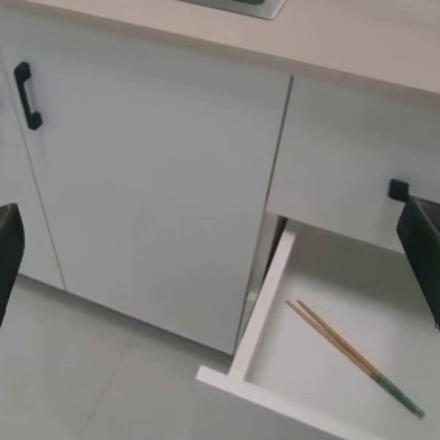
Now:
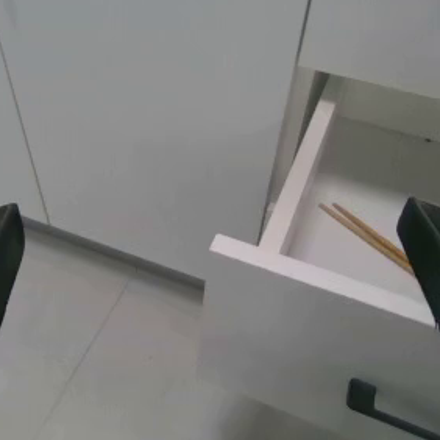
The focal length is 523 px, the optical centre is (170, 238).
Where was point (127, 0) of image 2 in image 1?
[135, 156]
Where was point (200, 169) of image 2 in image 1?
[192, 266]
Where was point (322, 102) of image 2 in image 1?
[285, 232]
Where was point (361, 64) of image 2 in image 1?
[311, 216]
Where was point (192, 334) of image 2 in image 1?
[186, 383]
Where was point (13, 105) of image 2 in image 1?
[39, 207]
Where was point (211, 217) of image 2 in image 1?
[201, 299]
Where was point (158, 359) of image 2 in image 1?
[157, 406]
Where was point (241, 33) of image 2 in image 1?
[222, 186]
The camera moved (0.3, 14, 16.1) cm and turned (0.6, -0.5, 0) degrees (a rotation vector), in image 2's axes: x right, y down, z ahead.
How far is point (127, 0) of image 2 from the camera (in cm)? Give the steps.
Match in image 1: (135, 156)
Lens distortion: small
With the camera's turn undone = (135, 156) rotated by (-0.6, 0.5, 0) degrees = (140, 162)
Shift in y = 162 - 0 = 162 px
Pixels from centre = 162 - 238 = -76 px
Depth = (focal length · move down - pixels from centre · move ahead) / shift = (523 · 14 - (-76) · 16.1) / 162 = (7322 - (-1223.6)) / 162 = 8545.6 / 162 = 52.8 cm
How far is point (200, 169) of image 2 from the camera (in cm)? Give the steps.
Match in image 1: (192, 266)
Lens distortion: small
With the camera's turn undone = (192, 266) rotated by (-0.6, 0.5, 0) degrees = (197, 272)
Shift in y = 272 - 169 = 103 px
Pixels from centre = 272 - 238 = 34 px
Depth = (focal length · move down - pixels from centre · move ahead) / shift = (523 · 14 - 34 · 16.1) / 103 = (7322 - 547.4) / 103 = 6774.6 / 103 = 65.8 cm
